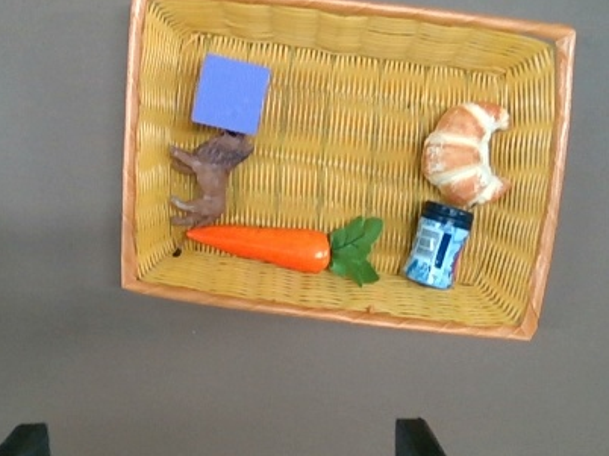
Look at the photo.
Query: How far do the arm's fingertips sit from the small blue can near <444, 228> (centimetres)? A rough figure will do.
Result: Around 43 cm to the small blue can near <444, 228>.
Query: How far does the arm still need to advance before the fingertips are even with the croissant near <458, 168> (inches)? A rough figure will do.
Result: Estimated 15 in.
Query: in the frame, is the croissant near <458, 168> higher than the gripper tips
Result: Yes.
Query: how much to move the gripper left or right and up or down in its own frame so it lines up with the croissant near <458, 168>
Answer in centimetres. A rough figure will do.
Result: To line the gripper up with the croissant near <458, 168> in its own frame, it should move 19 cm right and 6 cm up.
